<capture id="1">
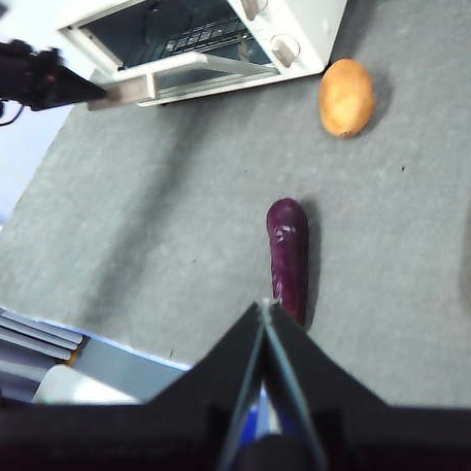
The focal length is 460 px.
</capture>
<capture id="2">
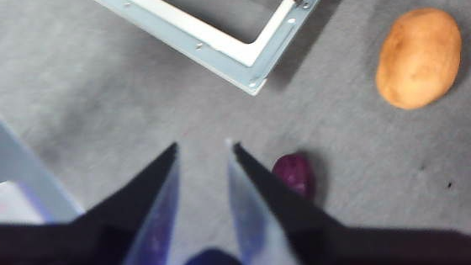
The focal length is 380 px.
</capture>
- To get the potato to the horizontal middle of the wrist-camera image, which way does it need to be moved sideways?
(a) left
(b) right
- a
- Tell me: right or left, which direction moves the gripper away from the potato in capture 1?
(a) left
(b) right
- a
